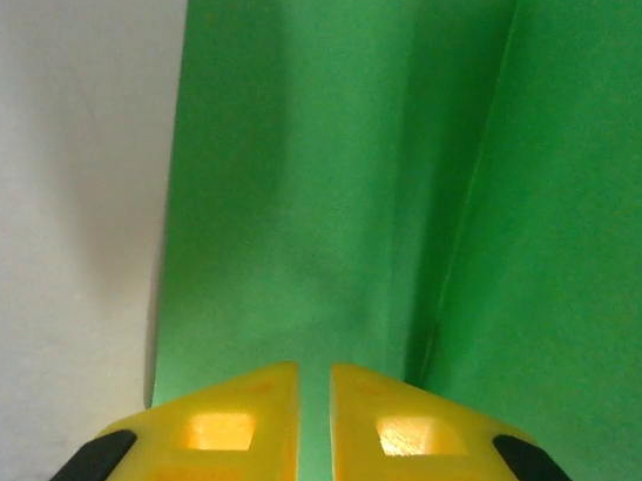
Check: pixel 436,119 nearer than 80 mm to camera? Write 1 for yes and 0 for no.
0
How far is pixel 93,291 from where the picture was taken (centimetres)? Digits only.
7
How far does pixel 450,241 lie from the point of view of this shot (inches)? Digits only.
5
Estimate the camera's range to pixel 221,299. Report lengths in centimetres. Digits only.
8
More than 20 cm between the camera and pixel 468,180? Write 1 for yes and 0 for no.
0
